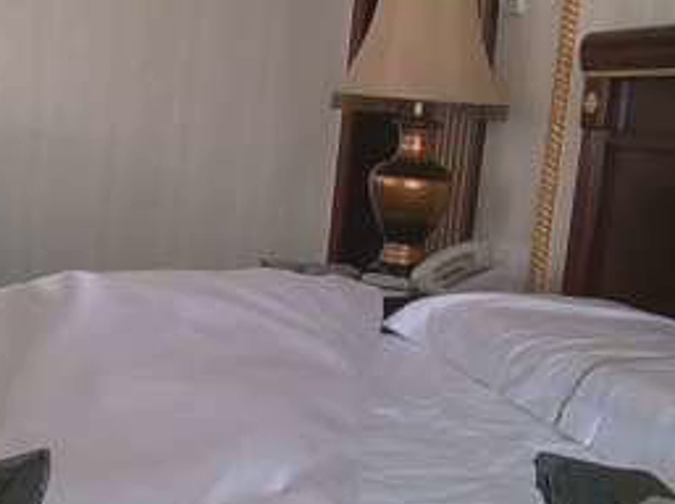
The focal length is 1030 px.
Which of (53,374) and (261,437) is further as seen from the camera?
(261,437)

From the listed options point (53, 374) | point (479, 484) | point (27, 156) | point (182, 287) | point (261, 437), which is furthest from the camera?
point (27, 156)

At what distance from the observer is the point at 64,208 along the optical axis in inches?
141.28

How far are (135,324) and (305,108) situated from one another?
10.263 ft

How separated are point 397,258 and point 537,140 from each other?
43.7 centimetres

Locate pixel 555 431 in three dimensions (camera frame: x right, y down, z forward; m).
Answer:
(0.293, 0.245, 1.433)

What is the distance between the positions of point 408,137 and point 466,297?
83.4 centimetres

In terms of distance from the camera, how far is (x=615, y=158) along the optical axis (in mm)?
2086

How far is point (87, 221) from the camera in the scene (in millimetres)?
3621

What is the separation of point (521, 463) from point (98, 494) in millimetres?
802

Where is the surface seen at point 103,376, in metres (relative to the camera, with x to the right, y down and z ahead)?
(-0.154, 0.082, 0.667)

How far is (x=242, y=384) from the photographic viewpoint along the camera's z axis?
769 mm

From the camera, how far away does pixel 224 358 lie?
0.779 metres

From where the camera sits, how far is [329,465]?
2.706ft

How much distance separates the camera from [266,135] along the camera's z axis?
377.8 cm

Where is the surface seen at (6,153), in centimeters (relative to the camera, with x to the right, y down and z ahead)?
(-115.4, -34.3, 349.9)

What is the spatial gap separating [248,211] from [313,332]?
112.56 inches

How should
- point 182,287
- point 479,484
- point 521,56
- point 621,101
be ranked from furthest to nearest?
point 521,56
point 621,101
point 479,484
point 182,287

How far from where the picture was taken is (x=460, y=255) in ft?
7.598

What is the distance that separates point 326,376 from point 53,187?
2832 mm

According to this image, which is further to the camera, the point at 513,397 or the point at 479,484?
the point at 513,397

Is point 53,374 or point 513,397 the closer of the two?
point 53,374

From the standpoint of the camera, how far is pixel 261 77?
3.741 meters
